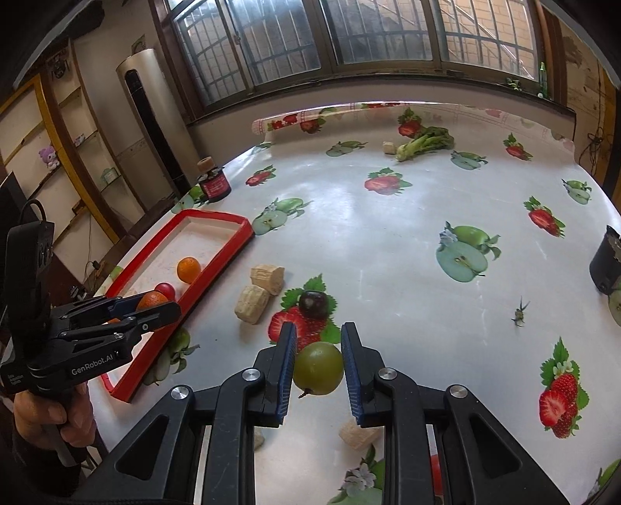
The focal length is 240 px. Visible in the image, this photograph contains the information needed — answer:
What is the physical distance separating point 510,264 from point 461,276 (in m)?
0.069

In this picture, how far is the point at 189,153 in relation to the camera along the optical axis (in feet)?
5.395

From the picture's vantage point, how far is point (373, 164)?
39.9cm

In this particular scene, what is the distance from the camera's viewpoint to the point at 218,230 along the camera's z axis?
364 millimetres

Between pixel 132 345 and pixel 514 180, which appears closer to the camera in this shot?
pixel 132 345

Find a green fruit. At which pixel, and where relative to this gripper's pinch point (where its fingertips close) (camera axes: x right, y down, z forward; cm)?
[318,368], offset (0.0, 0.9, -2.8)

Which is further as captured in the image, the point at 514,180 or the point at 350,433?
the point at 514,180

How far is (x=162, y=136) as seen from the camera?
1.369m

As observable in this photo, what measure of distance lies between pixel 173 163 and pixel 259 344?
1975mm

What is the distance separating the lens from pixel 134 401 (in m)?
0.186

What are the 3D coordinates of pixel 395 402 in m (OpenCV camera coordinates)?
(0.023, 0.040, 0.060)

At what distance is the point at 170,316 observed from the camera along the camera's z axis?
0.170 metres

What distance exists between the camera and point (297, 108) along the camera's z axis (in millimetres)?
1252

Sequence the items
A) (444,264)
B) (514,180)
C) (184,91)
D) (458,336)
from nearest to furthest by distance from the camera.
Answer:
1. (458,336)
2. (444,264)
3. (514,180)
4. (184,91)

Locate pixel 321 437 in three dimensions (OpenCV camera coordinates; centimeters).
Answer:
(0.4, 12.7, 14.6)

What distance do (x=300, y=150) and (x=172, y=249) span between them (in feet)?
1.206

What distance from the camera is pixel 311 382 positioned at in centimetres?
10.1

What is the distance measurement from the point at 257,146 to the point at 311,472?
0.717 meters
